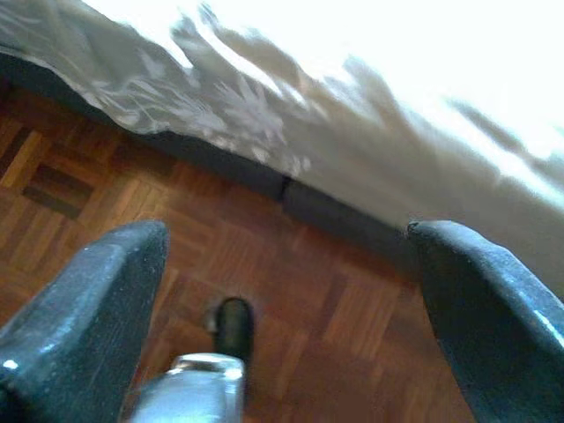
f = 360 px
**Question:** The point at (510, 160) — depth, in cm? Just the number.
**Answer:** 31.4

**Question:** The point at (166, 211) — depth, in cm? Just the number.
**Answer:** 71.4

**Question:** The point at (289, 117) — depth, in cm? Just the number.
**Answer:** 35.4

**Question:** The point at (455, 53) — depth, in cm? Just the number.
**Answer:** 30.9

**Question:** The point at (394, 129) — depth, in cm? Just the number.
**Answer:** 32.3

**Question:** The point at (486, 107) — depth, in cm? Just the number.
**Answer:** 30.7

